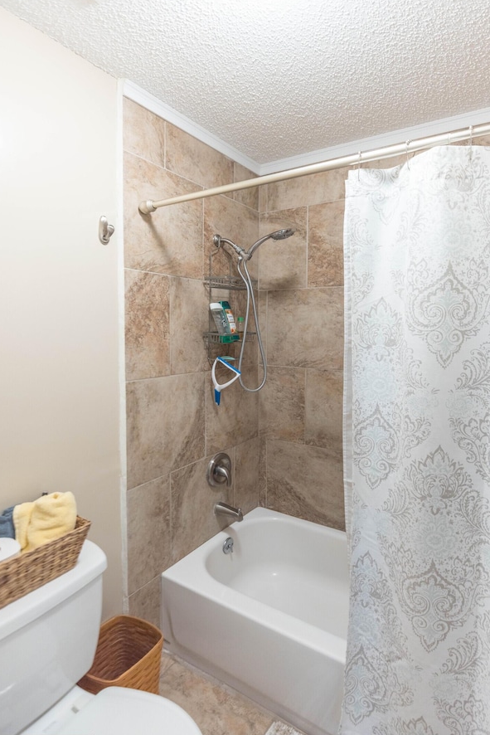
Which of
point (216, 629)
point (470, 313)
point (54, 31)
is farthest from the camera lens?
point (216, 629)

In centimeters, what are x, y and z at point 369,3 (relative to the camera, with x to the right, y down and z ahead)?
(34, -98, 115)

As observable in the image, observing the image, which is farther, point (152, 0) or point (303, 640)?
point (303, 640)

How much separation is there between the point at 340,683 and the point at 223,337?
1354mm

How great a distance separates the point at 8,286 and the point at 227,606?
4.41ft

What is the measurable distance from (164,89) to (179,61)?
0.61ft

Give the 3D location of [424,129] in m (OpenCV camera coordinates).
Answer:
(0.79, -1.04, 1.85)

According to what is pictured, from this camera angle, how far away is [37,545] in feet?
3.60

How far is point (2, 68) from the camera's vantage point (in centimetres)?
115

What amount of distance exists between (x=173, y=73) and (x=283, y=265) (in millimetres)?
1049

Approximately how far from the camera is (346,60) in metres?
1.39

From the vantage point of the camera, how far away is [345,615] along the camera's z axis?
199 cm

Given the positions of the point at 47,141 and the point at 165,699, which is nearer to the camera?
the point at 165,699

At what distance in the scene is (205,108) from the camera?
5.56 ft

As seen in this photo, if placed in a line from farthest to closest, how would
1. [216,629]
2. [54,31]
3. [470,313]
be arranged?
[216,629] > [54,31] > [470,313]

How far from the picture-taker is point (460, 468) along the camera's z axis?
1.06 meters

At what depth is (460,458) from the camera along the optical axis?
1.06 meters

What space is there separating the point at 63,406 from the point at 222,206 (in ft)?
4.07

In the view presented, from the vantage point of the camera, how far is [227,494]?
85.2 inches

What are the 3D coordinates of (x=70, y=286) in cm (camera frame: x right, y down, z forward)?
(-57, -26, 136)

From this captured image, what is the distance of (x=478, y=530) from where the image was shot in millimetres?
1053

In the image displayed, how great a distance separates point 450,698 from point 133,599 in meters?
1.14

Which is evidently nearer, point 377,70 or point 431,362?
point 431,362
